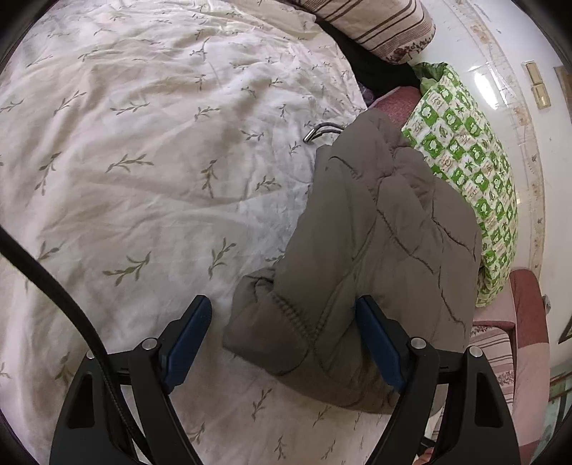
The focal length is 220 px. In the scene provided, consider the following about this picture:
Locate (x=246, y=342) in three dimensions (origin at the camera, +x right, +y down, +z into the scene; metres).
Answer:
(-0.017, 0.045, 0.087)

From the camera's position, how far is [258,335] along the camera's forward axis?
88mm

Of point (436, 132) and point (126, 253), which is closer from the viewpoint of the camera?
point (126, 253)

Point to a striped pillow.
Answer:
(378, 25)

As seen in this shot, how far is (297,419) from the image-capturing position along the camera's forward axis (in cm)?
13.3

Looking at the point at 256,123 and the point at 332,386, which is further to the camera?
the point at 256,123

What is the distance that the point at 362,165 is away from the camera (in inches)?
5.75

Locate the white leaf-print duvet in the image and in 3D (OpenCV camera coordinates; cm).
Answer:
[142, 161], at (-8.0, -4.4, 10.0)

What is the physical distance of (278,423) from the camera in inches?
4.82

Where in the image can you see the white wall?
(501, 53)

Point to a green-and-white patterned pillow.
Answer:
(471, 171)

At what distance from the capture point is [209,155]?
0.438 feet

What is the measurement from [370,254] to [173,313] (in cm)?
11.4

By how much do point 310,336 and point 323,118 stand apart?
0.290 metres

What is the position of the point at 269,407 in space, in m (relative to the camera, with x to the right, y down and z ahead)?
(-0.011, 0.119, 0.123)

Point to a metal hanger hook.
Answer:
(317, 130)

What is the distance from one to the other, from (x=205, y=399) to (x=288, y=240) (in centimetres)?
13.0

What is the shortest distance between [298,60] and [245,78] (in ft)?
0.507

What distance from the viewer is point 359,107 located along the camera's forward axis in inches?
13.53

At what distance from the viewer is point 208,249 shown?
123 mm

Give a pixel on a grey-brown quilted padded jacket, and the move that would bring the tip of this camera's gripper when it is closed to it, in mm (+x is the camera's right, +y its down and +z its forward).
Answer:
[378, 250], offset (57, -28, -5)

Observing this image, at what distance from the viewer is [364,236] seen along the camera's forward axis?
4.85 inches

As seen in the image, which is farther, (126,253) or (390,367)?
(126,253)
